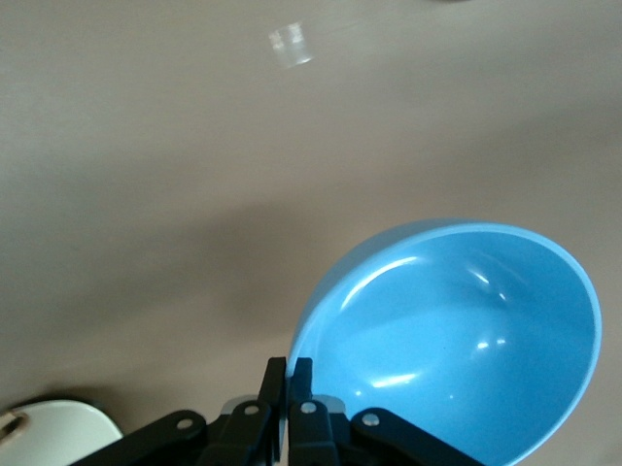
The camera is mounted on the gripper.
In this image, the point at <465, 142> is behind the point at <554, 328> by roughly 19 cm.
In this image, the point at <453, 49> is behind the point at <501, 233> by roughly 18 cm.
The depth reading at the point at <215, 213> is 34 cm.
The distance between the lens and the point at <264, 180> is 34 cm.
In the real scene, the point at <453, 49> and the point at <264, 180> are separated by 20 cm, point to point.
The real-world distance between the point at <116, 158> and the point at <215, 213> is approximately 9 cm.
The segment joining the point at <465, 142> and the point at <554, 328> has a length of 24 cm.
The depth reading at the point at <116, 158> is 31 cm.
